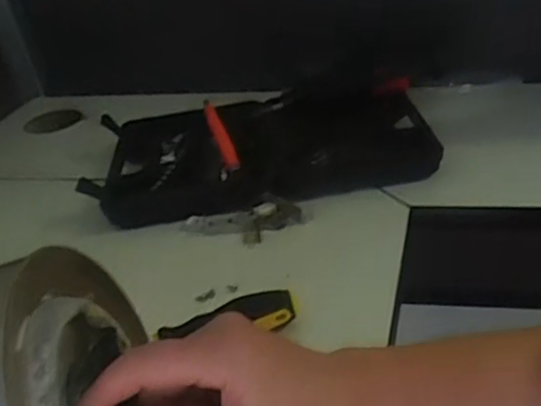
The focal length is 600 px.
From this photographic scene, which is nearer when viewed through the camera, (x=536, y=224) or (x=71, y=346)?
(x=71, y=346)

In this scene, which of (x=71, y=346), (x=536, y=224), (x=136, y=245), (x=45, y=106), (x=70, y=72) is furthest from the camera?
(x=70, y=72)

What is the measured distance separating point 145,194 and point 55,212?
0.395 feet

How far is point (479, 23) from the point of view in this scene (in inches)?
31.73

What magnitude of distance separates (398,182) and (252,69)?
48.5cm

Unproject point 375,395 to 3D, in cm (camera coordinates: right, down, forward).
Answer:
(5.2, 9.5, 28.0)

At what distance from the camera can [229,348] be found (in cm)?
25.8

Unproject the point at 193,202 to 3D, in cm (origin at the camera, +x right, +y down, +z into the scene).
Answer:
(-7.4, 0.2, 59.8)

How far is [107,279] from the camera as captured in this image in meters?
0.354

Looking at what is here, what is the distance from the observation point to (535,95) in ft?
2.258

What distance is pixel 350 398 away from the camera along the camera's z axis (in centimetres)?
27.0

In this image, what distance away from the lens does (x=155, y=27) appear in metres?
0.914

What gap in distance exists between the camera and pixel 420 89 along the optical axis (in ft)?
2.493

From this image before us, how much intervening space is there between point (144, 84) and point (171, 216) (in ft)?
1.673

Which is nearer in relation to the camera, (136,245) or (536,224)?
(536,224)

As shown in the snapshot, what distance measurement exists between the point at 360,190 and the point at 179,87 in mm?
562

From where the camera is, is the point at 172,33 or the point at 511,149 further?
the point at 172,33

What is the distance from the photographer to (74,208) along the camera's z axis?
0.661 m

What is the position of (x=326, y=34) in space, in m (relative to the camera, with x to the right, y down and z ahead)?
(0.082, -0.231, 0.886)

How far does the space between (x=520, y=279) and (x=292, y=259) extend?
0.779 ft

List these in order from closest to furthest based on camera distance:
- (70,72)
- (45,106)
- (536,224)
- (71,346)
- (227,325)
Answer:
1. (227,325)
2. (71,346)
3. (536,224)
4. (45,106)
5. (70,72)

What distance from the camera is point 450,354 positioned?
12.86 inches

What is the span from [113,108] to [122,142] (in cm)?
17.1
